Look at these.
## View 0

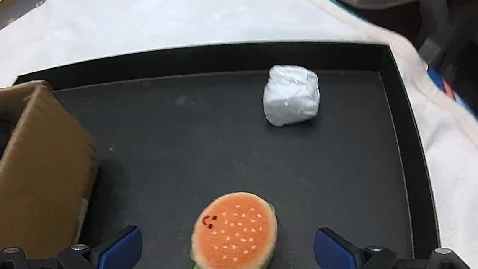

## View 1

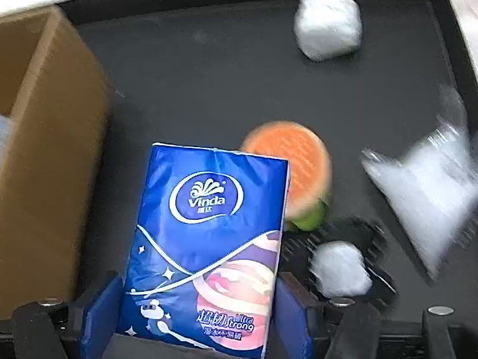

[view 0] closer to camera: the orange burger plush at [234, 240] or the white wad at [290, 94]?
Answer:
The orange burger plush.
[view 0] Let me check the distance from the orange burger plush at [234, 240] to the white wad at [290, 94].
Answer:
Roughly 12.1 cm.
